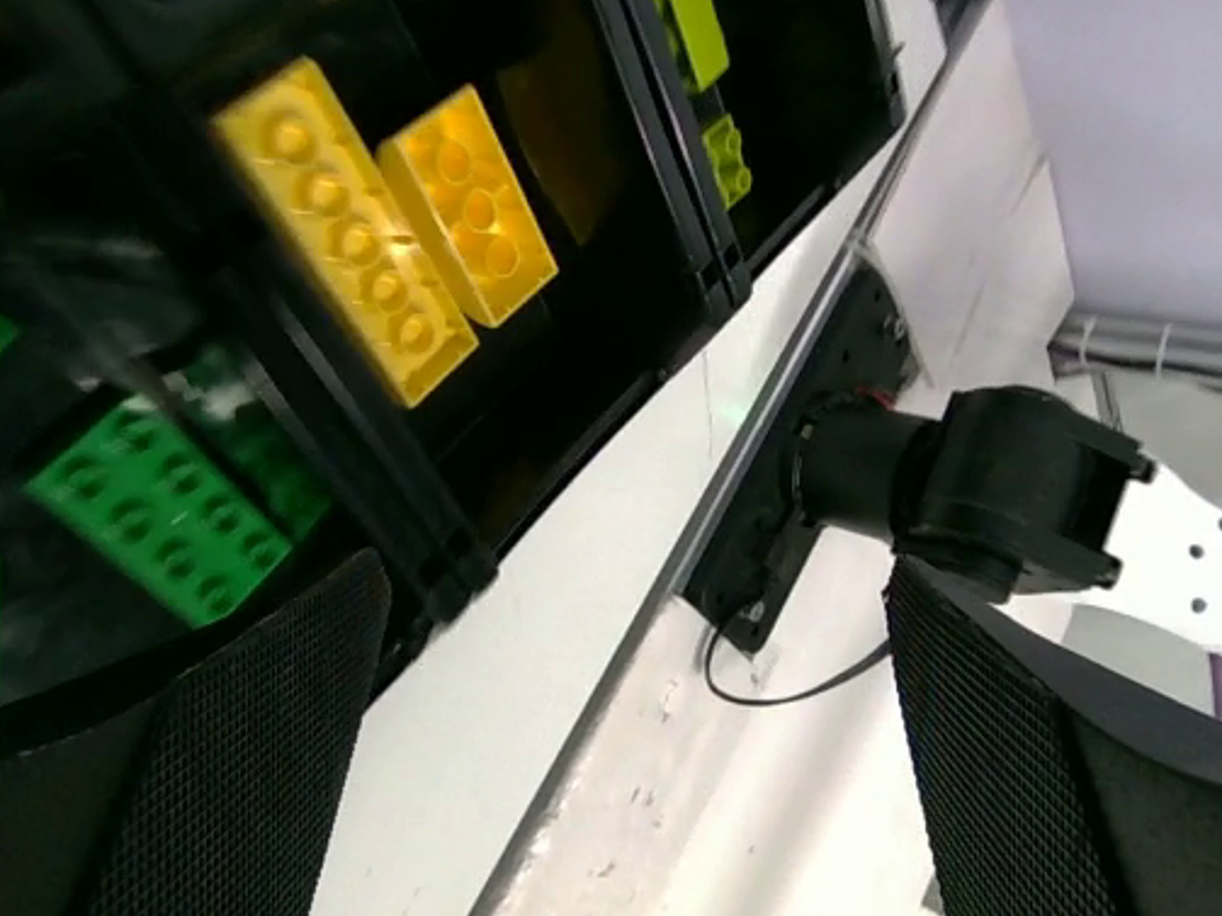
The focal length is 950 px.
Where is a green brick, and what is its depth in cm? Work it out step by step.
Pixel: (134, 487)
Opposite edges: (114, 562), (211, 466)
Span in the image = sqrt((211 - 114)^2 + (562 - 466)^2) = 136 px
True span: about 3.3 cm
Depth = focal length * true span / span in the image = 950 * 3.3 / 136 = 23.1 cm
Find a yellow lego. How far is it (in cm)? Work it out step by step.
Pixel: (455, 183)
Opposite edges: (422, 118), (516, 307)
Span in the image = sqrt((516 - 422)^2 + (307 - 118)^2) = 211 px
True span: about 6.2 cm
Depth = focal length * true span / span in the image = 950 * 6.2 / 211 = 27.9 cm
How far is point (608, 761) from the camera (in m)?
0.417
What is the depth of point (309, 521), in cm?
27.2
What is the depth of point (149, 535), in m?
0.239
